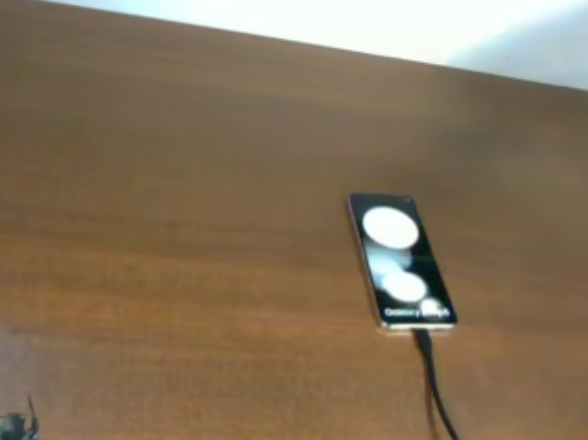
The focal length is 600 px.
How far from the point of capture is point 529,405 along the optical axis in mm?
463

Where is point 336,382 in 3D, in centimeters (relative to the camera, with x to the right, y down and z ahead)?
(3.2, 12.4, 45.0)

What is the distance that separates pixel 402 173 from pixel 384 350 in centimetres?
24.4

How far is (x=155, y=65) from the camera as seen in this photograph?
2.375 ft

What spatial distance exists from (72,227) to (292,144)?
0.251 metres

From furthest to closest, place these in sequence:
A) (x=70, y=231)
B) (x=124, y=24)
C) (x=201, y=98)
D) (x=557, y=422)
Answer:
(x=124, y=24) > (x=201, y=98) > (x=70, y=231) > (x=557, y=422)

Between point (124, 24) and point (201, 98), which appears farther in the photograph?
point (124, 24)

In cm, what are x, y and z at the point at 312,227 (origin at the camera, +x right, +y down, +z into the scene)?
(1.8, 0.8, 56.9)

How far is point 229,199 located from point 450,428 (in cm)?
28.7

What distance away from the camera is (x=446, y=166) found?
0.683 meters

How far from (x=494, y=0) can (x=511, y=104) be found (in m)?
0.139

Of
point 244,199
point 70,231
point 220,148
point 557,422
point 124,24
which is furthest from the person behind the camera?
point 124,24

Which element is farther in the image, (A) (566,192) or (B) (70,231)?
(A) (566,192)

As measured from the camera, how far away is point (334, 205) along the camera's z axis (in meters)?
0.598

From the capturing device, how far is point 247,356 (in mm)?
453

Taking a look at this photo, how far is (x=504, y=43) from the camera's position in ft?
2.777

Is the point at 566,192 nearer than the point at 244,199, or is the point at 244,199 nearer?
the point at 244,199

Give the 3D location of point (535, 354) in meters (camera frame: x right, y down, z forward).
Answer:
(0.210, 0.117, 0.502)

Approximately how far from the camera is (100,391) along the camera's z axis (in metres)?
0.412

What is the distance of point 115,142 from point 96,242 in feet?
0.452

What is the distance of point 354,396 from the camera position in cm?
44.3

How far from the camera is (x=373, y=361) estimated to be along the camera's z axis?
46.9 centimetres
